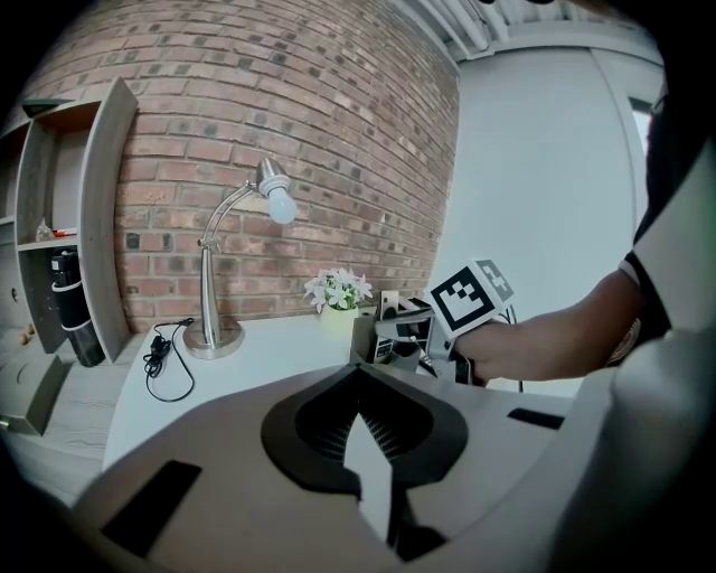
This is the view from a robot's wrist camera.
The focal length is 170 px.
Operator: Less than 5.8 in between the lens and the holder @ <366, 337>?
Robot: No
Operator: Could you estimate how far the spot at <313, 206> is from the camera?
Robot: 19.2 in
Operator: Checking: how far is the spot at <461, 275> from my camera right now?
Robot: 6.2 in
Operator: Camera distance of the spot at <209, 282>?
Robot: 12.0 in
